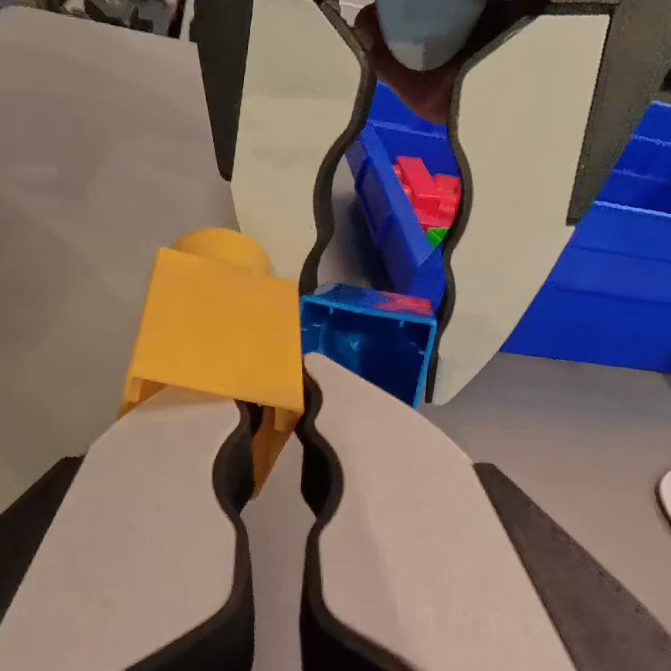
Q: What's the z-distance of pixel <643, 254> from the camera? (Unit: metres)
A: 0.332 metres
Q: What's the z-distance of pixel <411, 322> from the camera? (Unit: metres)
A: 0.143 metres
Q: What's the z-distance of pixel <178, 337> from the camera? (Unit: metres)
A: 0.112 metres
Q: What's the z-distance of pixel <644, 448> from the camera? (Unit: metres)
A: 0.342 metres
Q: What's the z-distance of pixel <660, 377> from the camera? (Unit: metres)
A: 0.404 metres
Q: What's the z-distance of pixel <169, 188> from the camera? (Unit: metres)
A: 0.427 metres
